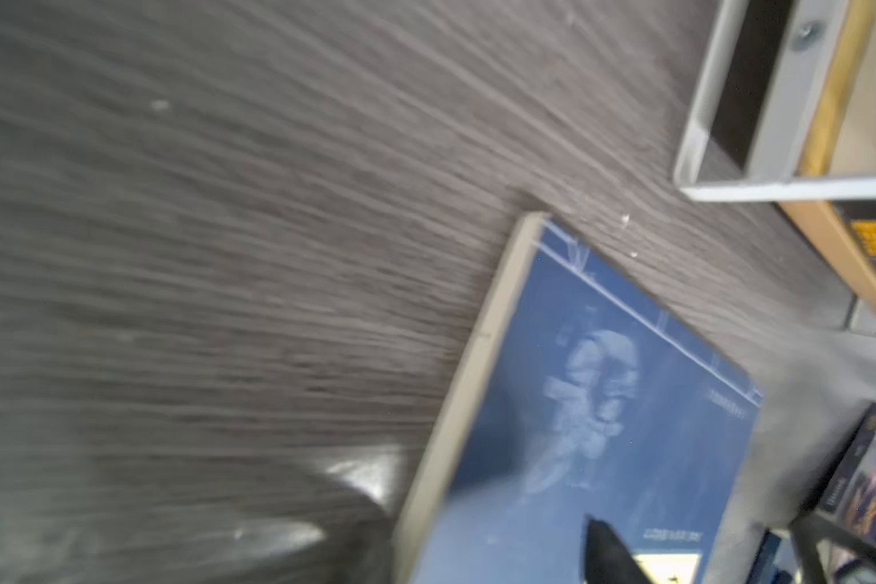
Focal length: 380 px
For the fingers to line up with the book at pixel 597,414, the hand should shift 3.6 cm to the right.
According to the wrist camera, the book at pixel 597,414 sits relative to the claw's center line at 1.2 cm up.
The remaining forward travel before the fingers are even with the book at pixel 597,414 is 3.3 cm.
